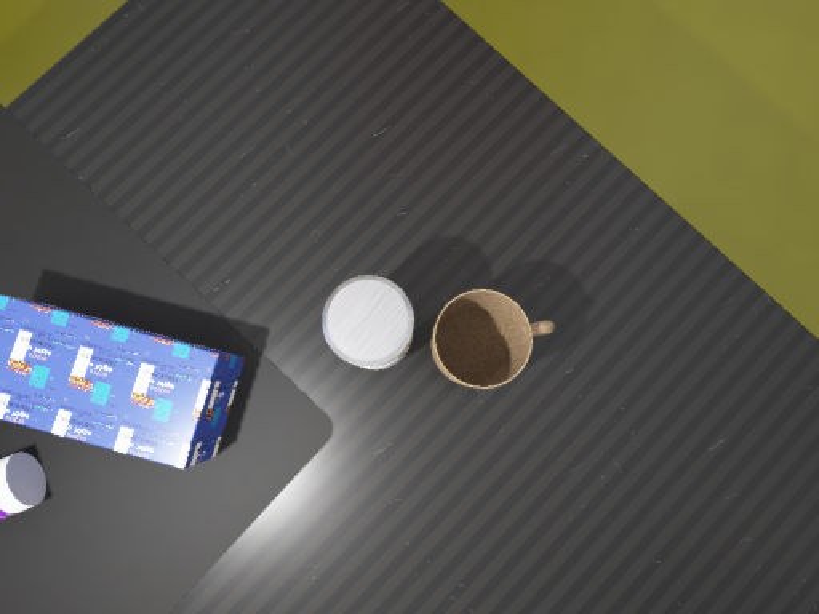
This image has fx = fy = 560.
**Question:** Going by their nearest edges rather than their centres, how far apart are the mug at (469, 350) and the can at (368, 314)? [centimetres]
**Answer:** 1.6

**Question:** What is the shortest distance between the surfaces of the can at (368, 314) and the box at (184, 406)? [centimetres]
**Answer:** 8.9

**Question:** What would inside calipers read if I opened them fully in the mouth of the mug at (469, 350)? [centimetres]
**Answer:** 7.3

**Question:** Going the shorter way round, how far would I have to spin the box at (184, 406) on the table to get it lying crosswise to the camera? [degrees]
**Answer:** 15

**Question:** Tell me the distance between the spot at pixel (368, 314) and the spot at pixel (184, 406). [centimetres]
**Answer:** 16.6

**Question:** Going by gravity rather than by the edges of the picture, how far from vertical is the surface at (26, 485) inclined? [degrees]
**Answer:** 0

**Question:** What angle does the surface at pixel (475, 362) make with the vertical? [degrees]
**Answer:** 90

